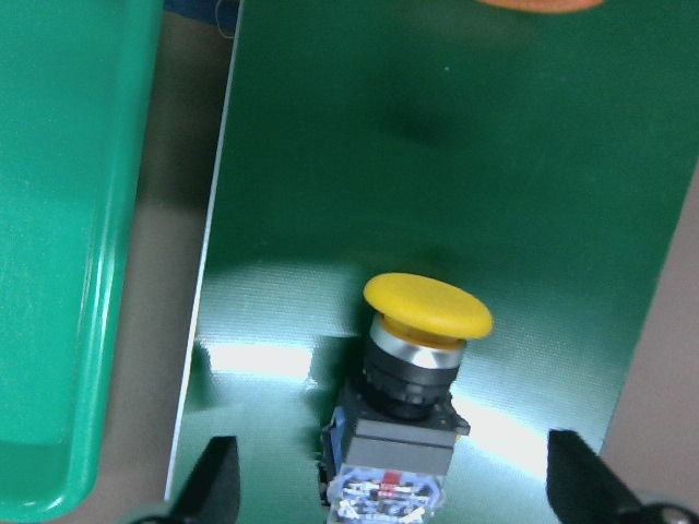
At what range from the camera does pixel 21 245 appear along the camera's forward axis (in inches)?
8.18

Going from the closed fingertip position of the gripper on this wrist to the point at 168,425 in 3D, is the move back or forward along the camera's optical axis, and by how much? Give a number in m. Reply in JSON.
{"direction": "forward", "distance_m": 0.074}

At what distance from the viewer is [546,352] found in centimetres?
17.2

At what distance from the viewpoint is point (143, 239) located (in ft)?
0.707

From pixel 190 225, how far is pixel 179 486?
103 mm

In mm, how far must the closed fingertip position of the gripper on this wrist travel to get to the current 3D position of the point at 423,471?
18

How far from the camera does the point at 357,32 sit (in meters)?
0.145

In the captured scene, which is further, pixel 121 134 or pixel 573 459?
pixel 121 134

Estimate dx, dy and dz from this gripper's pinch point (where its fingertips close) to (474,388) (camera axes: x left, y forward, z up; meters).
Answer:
(-0.030, 0.012, 0.015)

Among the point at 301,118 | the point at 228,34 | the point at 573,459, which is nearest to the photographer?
the point at 573,459

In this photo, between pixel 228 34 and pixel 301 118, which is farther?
pixel 228 34

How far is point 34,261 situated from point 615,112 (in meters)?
0.224

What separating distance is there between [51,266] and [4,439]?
3.28 inches

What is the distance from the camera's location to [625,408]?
264 mm

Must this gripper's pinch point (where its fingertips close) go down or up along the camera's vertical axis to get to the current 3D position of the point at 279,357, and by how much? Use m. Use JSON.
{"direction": "up", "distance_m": 0.027}

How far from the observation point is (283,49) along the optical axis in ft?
0.470

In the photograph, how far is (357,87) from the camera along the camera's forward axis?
0.148 meters

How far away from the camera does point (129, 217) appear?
188 millimetres

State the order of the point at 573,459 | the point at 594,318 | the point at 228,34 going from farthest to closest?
1. the point at 228,34
2. the point at 594,318
3. the point at 573,459

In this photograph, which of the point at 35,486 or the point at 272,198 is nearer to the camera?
the point at 272,198

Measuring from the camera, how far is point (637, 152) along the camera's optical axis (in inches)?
6.31

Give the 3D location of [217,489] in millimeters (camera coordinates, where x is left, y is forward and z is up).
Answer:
(33, 124, -56)

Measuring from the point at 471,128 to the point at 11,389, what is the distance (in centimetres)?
21.8

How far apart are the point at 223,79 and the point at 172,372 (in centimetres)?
12.9

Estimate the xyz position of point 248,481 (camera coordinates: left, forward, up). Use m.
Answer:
(0.035, 0.171, -0.074)

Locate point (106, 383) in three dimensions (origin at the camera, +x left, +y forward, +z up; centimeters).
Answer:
(9.8, 20.3, -4.9)

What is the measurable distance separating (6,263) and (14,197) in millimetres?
28
